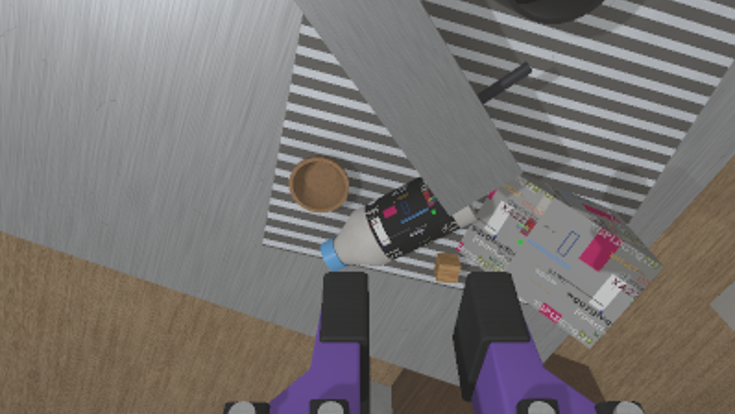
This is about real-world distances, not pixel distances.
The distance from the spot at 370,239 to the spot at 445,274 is 10 centimetres.
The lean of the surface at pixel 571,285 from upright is 52°.
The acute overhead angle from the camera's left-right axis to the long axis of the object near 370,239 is 30°.
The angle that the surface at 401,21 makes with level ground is 0°.
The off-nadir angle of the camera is 28°.
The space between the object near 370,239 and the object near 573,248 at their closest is 2 centimetres.
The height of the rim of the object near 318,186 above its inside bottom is 2 centimetres.
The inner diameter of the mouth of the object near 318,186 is 5 centimetres.
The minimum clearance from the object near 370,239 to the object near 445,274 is 4 centimetres.
